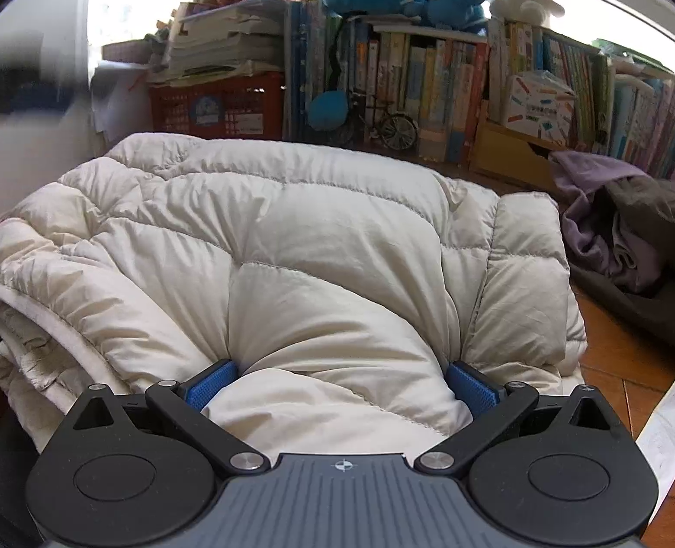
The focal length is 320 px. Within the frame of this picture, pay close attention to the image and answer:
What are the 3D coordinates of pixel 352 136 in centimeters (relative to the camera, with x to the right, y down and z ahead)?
(2.6, -25.2, 55.8)

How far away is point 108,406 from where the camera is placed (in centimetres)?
6.5

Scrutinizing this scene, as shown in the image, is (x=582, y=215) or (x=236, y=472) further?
(x=582, y=215)

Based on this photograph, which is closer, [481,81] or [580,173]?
[580,173]

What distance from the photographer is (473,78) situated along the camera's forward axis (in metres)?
0.44

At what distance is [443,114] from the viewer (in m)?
0.49

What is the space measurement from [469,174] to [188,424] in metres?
0.53

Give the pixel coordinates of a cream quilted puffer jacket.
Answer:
[314, 233]

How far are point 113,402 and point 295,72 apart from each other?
0.60 metres

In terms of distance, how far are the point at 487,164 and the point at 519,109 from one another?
0.11 m

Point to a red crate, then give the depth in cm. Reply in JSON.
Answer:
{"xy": [219, 103], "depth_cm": 57.8}

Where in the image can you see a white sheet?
(664, 437)

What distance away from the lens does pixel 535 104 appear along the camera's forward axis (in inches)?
15.52

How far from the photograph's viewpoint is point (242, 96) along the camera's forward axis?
554 millimetres

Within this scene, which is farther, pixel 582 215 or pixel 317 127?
pixel 317 127

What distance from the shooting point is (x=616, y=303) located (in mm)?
210

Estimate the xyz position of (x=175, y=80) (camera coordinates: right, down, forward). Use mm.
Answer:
(-325, -393, 508)

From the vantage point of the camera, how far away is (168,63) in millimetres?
504

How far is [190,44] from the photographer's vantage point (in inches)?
18.13

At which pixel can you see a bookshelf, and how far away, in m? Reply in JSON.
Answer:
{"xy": [422, 78], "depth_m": 0.480}

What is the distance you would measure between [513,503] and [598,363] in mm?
210
